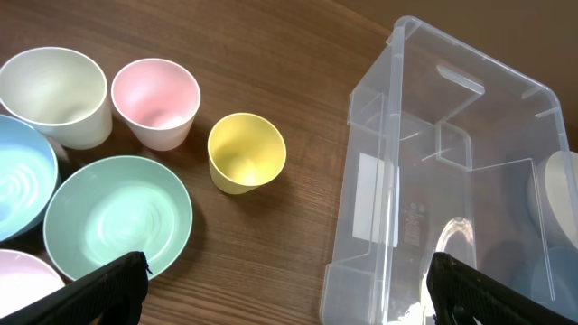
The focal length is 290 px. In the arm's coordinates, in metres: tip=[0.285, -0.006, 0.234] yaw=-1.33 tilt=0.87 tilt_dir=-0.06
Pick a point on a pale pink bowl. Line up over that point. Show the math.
Pale pink bowl: at (31, 280)
Spot straight below the gripper: (212, 270)
Offset right in the picture ≈ -0.157 m
Offset up in the picture ≈ -0.010 m
Picture right, in the arm's axes = (cos(yaw), sin(yaw)) = (cos(-1.33), sin(-1.33)) = (0.238, -0.971)
Picture up, in the arm's axes = (-sin(yaw), cos(yaw)) = (0.971, 0.238)
Move = offset right · picture right + offset up · picture up = -0.157 · (0.238, -0.971) + (-0.010) · (0.971, 0.238) = (-0.047, 0.150) m
Goal = tip + move = (0.285, -0.006) + (-0.047, 0.150) = (0.238, 0.144) m
Length of the move = √((-0.047)² + 0.150²) = 0.157 m
Lined up before the move (within 0.02 m)? 0.157 ≥ 0.02, so no
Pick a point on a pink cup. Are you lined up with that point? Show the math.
Pink cup: at (155, 93)
Spot straight below the gripper: (212, 270)
Offset right in the picture ≈ -0.082 m
Offset up in the picture ≈ 0.182 m
Picture right, in the arm's axes = (cos(yaw), sin(yaw)) = (cos(-1.33), sin(-1.33)) = (0.238, -0.971)
Picture up, in the arm's axes = (-sin(yaw), cos(yaw)) = (0.971, 0.238)
Move = offset right · picture right + offset up · picture up = -0.082 · (0.238, -0.971) + 0.182 · (0.971, 0.238) = (0.157, 0.123) m
Goal = tip + move = (0.285, -0.006) + (0.157, 0.123) = (0.442, 0.117) m
Length of the move = √(0.157² + 0.123²) = 0.199 m
Lined up (within 0.02 m)? 0.199 ≥ 0.02, so no
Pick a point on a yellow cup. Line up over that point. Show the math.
Yellow cup: at (247, 152)
Spot straight below the gripper: (212, 270)
Offset right in the picture ≈ 0.027 m
Offset up in the picture ≈ 0.135 m
Picture right, in the arm's axes = (cos(yaw), sin(yaw)) = (cos(-1.33), sin(-1.33)) = (0.238, -0.971)
Picture up, in the arm's axes = (-sin(yaw), cos(yaw)) = (0.971, 0.238)
Move = offset right · picture right + offset up · picture up = 0.027 · (0.238, -0.971) + 0.135 · (0.971, 0.238) = (0.138, 0.006) m
Goal = tip + move = (0.285, -0.006) + (0.138, 0.006) = (0.423, 0.000) m
Length of the move = √(0.138² + 0.006²) = 0.138 m
Lined up before the move (within 0.02 m)? 0.138 ≥ 0.02, so no
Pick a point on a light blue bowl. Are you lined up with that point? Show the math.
Light blue bowl: at (29, 165)
Spot straight below the gripper: (212, 270)
Offset right in the picture ≈ -0.189 m
Offset up in the picture ≈ 0.096 m
Picture right, in the arm's axes = (cos(yaw), sin(yaw)) = (cos(-1.33), sin(-1.33)) = (0.238, -0.971)
Picture up, in the arm's axes = (-sin(yaw), cos(yaw)) = (0.971, 0.238)
Move = offset right · picture right + offset up · picture up = -0.189 · (0.238, -0.971) + 0.096 · (0.971, 0.238) = (0.048, 0.206) m
Goal = tip + move = (0.285, -0.006) + (0.048, 0.206) = (0.333, 0.200) m
Length of the move = √(0.048² + 0.206²) = 0.212 m
Lined up (within 0.02 m)? 0.212 ≥ 0.02, so no
